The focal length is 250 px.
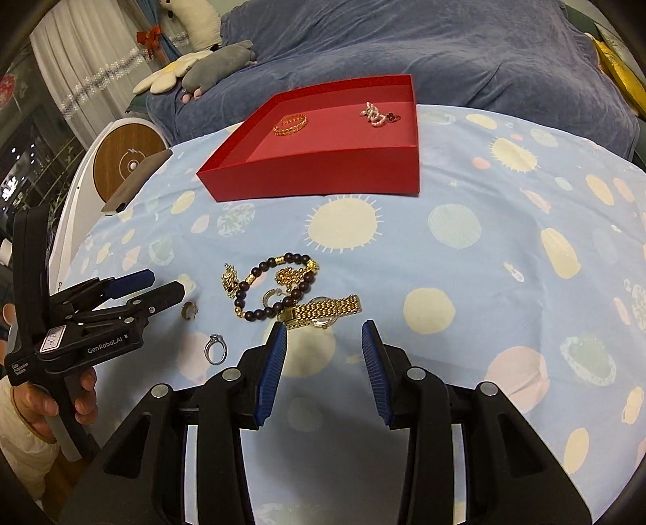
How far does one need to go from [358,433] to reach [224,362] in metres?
0.110

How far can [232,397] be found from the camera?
2.70 inches

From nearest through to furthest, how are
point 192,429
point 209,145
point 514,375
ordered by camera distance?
point 514,375
point 192,429
point 209,145

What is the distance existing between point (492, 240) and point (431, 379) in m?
0.146

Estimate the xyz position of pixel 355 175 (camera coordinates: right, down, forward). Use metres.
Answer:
(0.028, -0.075, 0.206)

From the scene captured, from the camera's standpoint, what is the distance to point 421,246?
181 millimetres

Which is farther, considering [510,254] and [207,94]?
[207,94]

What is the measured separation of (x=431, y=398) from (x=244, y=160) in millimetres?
359

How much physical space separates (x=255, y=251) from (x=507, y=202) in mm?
237

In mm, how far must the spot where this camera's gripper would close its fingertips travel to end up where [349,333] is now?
34

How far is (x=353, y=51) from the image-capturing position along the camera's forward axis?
650 millimetres

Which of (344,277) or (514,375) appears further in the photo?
(344,277)

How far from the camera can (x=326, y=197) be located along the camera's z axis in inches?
9.25

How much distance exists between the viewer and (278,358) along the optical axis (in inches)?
4.02

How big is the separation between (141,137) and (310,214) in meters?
1.242

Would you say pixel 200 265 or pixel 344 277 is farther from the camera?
pixel 200 265

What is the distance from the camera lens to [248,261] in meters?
0.217

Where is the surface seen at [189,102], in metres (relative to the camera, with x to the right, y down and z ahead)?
(-0.670, -0.799, 0.922)

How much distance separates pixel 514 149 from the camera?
21.2 centimetres

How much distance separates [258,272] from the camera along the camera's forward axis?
204mm

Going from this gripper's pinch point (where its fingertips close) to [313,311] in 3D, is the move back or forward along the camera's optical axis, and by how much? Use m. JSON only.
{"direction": "forward", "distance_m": 0.038}

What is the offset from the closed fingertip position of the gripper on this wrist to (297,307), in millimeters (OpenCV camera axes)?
(-19, -5, 41)

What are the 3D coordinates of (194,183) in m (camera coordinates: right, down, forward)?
(-0.205, -0.126, 0.343)

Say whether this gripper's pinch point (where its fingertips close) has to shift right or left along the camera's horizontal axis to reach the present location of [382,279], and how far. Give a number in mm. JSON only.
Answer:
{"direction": "right", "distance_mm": 41}

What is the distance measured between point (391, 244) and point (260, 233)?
123mm

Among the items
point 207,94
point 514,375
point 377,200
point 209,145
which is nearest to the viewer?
point 514,375

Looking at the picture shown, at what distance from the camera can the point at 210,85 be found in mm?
890
